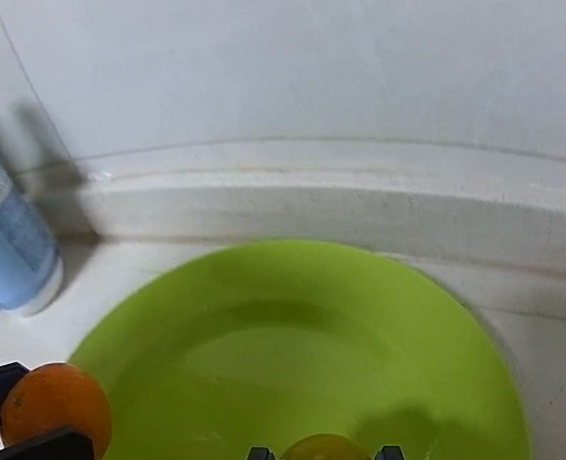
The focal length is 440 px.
Work out how far pixel [543, 53] is from the camera's viewpoint. Use cm. Round it.
15 centimetres
Say the depth of pixel [472, 439]. Use cm. Round it.
13 centimetres
I need to know if pixel [403, 359] is closer than 30 centimetres to the camera. True or false?
true
